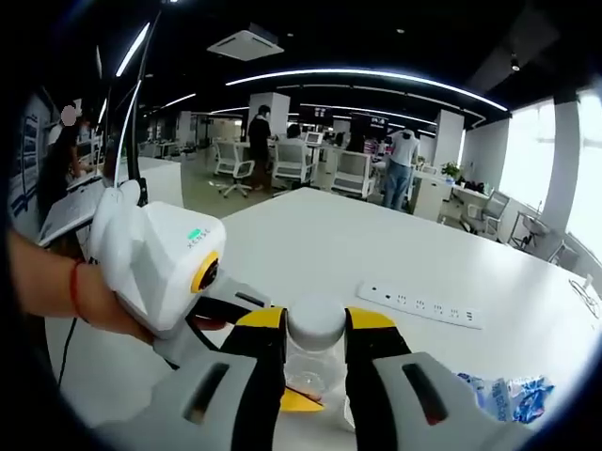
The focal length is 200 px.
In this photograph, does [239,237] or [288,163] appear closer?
[239,237]

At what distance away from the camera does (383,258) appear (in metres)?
0.46

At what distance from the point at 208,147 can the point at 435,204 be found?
534.4 centimetres

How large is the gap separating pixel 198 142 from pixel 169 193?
3.92 metres

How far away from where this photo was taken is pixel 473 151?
4.03m

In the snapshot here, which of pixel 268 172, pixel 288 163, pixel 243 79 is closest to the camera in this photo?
pixel 288 163

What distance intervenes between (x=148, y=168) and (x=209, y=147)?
3.90 metres

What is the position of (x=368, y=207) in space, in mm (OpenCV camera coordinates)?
(247, -50, 834)

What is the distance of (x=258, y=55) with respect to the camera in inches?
96.34

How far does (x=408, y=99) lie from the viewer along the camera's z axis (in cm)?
429.0

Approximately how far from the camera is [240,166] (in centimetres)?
281.7

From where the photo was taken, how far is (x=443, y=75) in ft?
7.57

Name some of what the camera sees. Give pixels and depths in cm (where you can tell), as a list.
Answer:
- white table (310, 235): 54.1 cm
- white cap (315, 318): 9.2 cm
- clear bottle (315, 366)
- crumpled blue-and-white wrapper (502, 395)
- white power strip (419, 305): 31.4 cm

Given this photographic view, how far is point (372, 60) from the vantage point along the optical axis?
2.66 meters

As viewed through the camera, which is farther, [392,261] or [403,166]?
[403,166]

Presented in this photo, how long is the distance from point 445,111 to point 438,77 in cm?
215.6

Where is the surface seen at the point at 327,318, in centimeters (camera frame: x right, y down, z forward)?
(0.9, 5.1, 9.3)

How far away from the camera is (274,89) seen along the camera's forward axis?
15.764 ft
